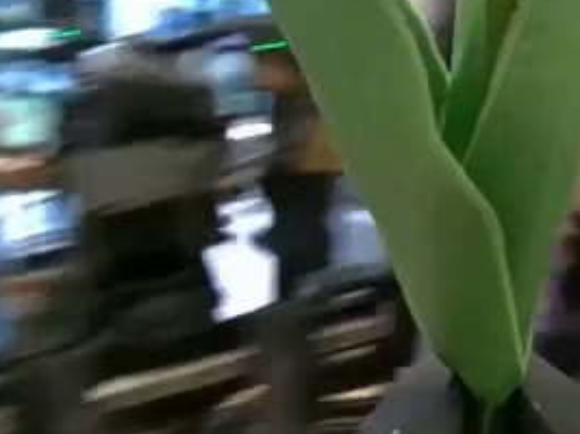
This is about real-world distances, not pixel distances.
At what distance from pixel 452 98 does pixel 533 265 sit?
2.7 centimetres

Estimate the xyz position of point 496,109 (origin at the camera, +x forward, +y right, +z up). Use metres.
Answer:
(0.093, 0.028, 0.015)

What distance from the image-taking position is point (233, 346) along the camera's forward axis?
30.3cm

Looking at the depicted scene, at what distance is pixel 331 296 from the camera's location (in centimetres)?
29.9

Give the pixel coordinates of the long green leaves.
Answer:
[455, 146]

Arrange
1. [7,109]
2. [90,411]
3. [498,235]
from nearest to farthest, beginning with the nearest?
1. [498,235]
2. [90,411]
3. [7,109]

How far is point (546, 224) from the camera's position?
93 mm

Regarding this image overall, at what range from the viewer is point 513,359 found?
0.089m

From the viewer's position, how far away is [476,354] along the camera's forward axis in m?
0.089

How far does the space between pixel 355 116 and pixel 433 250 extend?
0.020 meters

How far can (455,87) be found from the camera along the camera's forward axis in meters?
0.100

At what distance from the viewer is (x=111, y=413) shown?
0.286m

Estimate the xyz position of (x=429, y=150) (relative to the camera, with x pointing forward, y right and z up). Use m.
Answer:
(0.089, 0.018, 0.008)

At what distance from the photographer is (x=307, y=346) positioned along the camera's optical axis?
298mm

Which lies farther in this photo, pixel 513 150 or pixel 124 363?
pixel 124 363

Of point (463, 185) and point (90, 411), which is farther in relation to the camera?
point (90, 411)

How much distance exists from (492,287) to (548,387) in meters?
0.015
